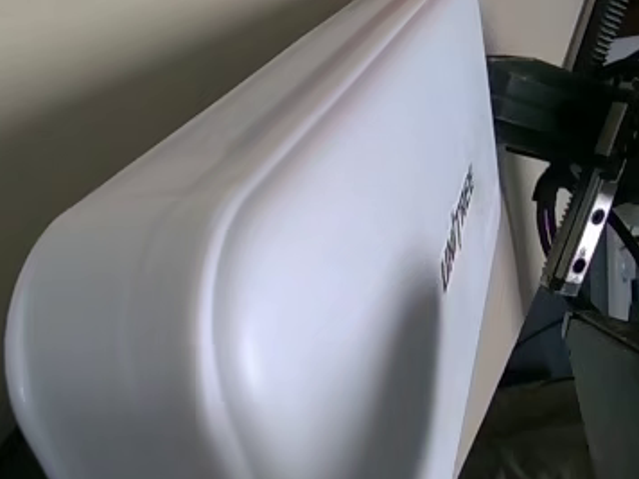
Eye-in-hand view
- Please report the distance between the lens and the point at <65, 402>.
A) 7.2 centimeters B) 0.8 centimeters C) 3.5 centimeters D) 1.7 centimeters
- A)
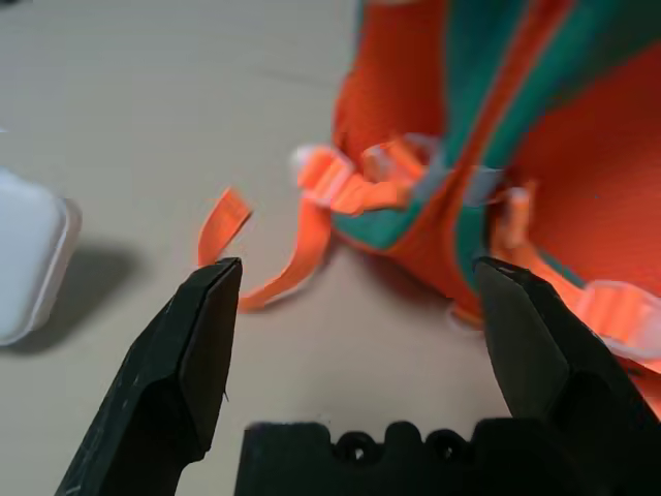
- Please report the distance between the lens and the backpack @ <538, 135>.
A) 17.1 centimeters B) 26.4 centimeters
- A)
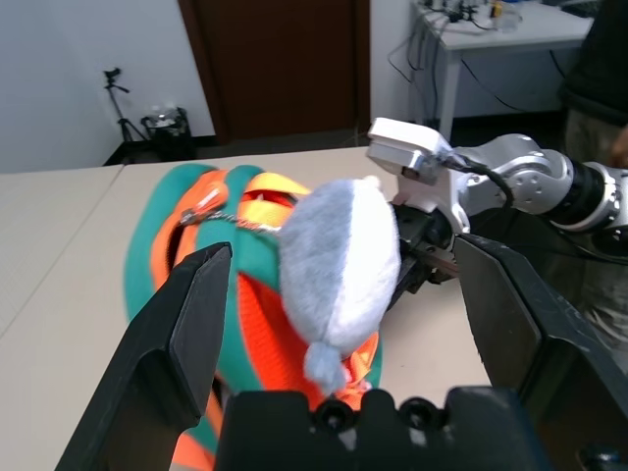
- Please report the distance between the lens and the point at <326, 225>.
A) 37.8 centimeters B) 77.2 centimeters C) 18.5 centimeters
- C)
